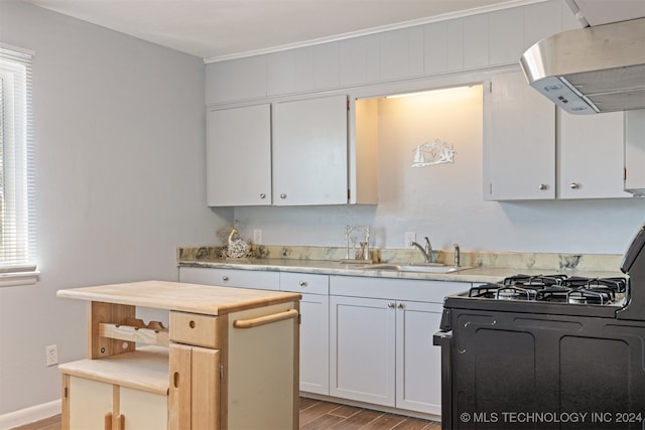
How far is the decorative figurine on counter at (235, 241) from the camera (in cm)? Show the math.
Edges: (235, 227), (235, 258)
Real size ≈ 24.4 cm
Size in the image = 258 − 227 = 31 px
Focal length ≈ 600 px
Depth = focal length × real size / size in the image = 600 × 24.4 / 31 = 472.3 cm
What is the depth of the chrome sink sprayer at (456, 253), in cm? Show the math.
Edges: (457, 243), (457, 267)
Real size ≈ 15.4 cm
Size in the image = 267 − 243 = 24 px
Depth = focal length × real size / size in the image = 600 × 15.4 / 24 = 385.0 cm
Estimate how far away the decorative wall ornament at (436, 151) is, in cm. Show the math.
Edges: (413, 156), (455, 150)
Real size ≈ 29.0 cm
Size in the image = √((455 − 413)² + (156 − 150)²) = 42 px
Depth = focal length × real size / size in the image = 600 × 29.0 / 42 = 414.3 cm
